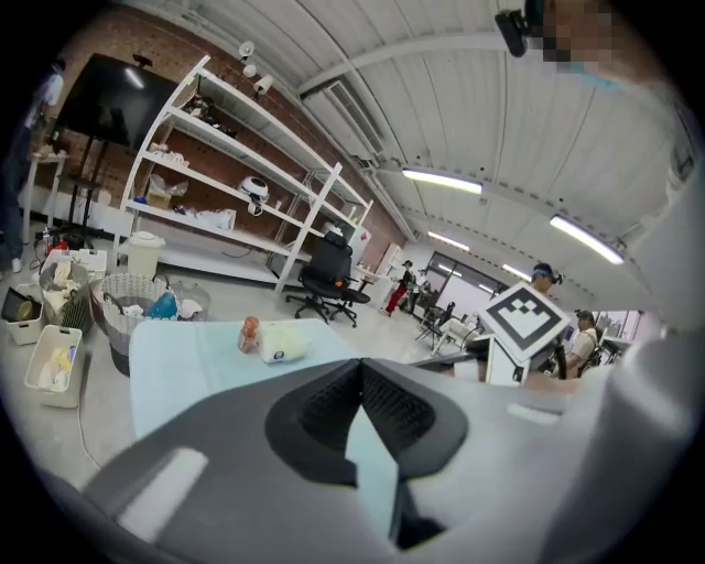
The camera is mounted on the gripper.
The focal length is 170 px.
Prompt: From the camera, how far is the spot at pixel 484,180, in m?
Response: around 1.850 m

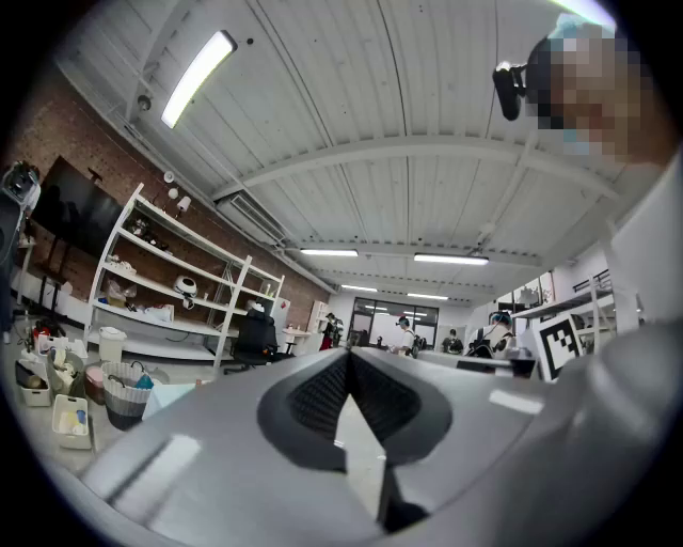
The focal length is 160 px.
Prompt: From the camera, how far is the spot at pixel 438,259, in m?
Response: around 2.315 m

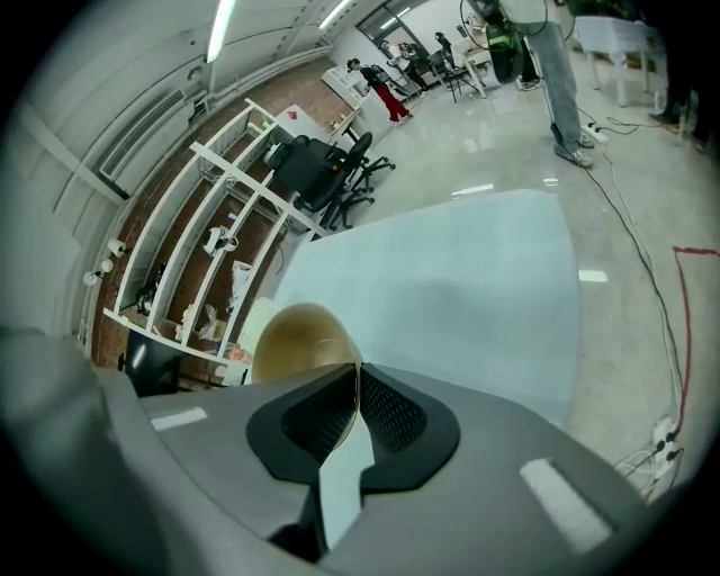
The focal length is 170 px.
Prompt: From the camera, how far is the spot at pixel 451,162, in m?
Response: around 1.205 m

